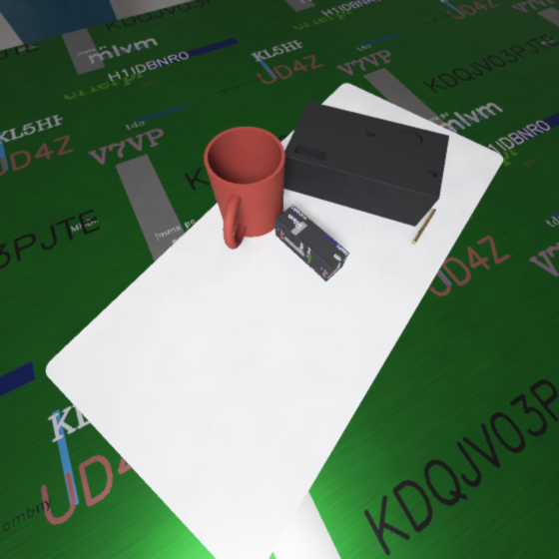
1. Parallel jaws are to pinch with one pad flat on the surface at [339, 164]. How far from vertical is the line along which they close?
1 degree
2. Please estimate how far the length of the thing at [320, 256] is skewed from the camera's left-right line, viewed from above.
47 degrees
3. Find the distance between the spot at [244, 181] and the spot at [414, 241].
8 inches
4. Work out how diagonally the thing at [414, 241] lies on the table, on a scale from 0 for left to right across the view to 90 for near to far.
54 degrees
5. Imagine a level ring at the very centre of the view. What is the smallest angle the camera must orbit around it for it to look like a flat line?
68 degrees
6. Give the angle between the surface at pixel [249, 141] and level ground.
90 degrees
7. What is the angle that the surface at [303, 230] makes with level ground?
0 degrees
